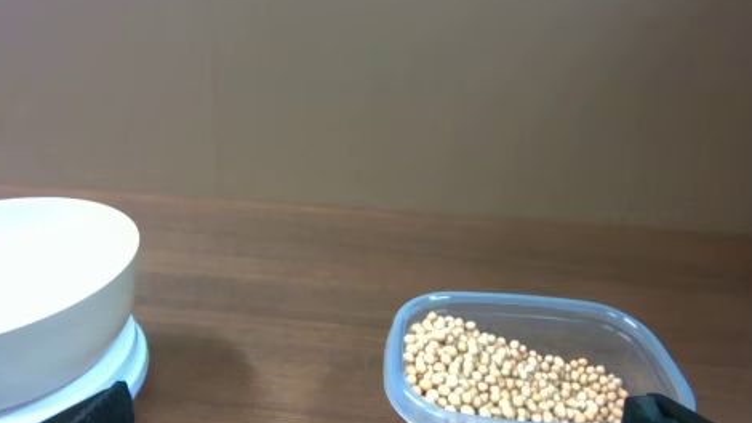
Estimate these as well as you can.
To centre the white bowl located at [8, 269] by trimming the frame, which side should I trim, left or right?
right

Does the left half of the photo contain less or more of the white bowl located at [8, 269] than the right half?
more

